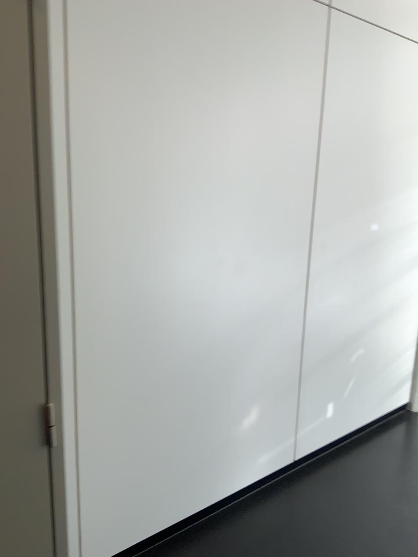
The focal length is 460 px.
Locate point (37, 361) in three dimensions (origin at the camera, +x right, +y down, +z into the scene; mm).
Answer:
(-322, 157, 864)

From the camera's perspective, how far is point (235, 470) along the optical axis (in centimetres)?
207

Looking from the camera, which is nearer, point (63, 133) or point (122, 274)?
point (63, 133)

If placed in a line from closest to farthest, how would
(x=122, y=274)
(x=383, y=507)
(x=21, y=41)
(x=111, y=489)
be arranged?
(x=21, y=41), (x=122, y=274), (x=111, y=489), (x=383, y=507)

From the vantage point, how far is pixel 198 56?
1.55 meters

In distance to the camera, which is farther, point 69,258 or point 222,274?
point 222,274

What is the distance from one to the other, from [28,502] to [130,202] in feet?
2.98

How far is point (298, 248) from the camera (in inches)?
81.5

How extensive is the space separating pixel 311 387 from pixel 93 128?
1.63 metres

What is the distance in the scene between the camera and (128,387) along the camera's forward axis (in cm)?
162

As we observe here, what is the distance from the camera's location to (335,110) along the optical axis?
2059mm

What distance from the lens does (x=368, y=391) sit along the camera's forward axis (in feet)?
8.85

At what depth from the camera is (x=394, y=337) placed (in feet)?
8.99

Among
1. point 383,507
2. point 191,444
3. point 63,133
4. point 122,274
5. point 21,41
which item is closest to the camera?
point 21,41

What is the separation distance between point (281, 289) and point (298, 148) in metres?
0.61

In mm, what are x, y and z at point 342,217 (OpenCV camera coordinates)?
(634, -285, 2232)

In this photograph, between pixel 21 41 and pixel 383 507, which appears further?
pixel 383 507

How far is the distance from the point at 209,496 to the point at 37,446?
51.2 inches

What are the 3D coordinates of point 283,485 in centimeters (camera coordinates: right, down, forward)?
(35, 100, 224)

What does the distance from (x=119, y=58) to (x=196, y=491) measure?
1657 millimetres

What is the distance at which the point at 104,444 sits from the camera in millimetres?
1597

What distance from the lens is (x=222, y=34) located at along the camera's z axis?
160cm

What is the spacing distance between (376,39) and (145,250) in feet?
5.01
